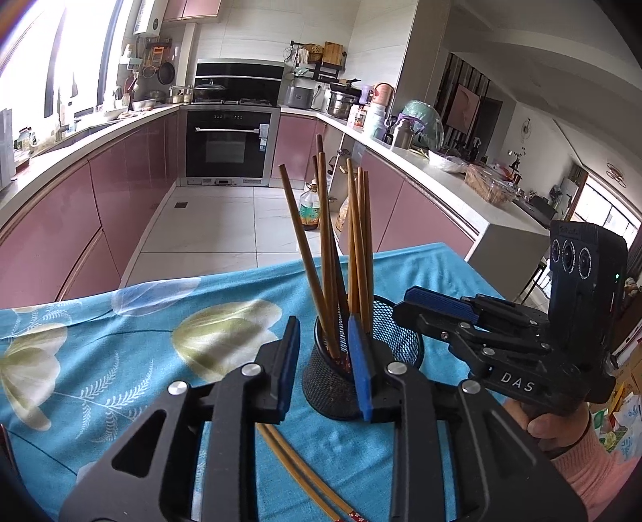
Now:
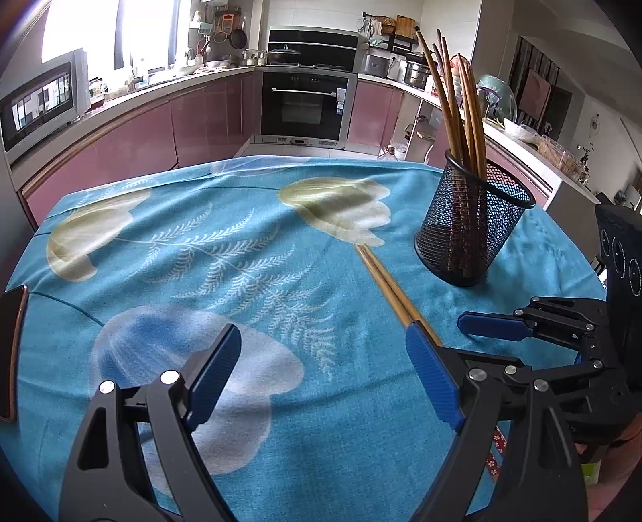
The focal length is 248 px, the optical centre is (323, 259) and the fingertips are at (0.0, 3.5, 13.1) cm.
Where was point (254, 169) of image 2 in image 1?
[148, 304]
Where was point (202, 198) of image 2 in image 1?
[108, 347]
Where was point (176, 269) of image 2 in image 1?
[108, 431]
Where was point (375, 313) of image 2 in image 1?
[264, 464]
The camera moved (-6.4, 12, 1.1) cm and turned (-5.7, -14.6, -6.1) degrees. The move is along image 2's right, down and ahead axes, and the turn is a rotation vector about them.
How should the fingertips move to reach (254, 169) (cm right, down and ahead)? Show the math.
Match in image 1: (148, 304)
Lens distortion: too large to triangulate
Estimated depth ~ 28.3 cm
Right of the camera ~ -8.5 cm
Down from the camera ~ -11.1 cm
Offset = (right, down, depth) - fingertips = (-8.5, -11.1, 28.3) - (0.0, 3.5, 13.1) = (-8.5, -14.6, 15.2) cm
If I closed now, would that point be between the fingertips? no
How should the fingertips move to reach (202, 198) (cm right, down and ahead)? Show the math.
Match in image 1: (108, 347)
Lens distortion: too large to triangulate
Estimated depth ~ 23.9 cm
Right of the camera ~ -13.1 cm
Down from the camera ~ -6.6 cm
Offset = (right, down, depth) - fingertips = (-13.1, -6.6, 23.9) - (0.0, 3.5, 13.1) = (-13.1, -10.1, 10.8) cm
If I closed now, would that point be between the fingertips? no
